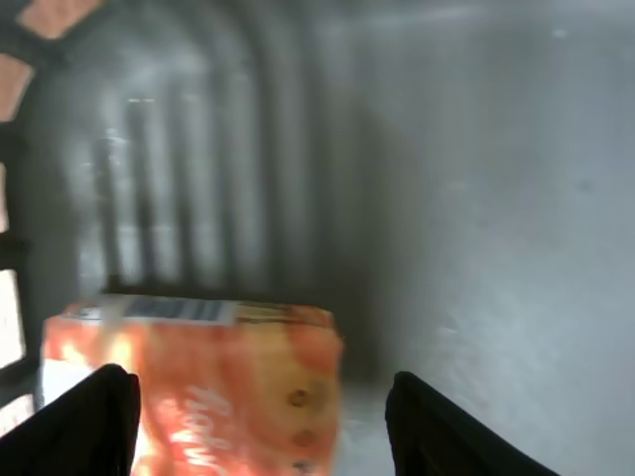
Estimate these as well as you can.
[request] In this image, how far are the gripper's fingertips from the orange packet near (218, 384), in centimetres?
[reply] 1.1 cm
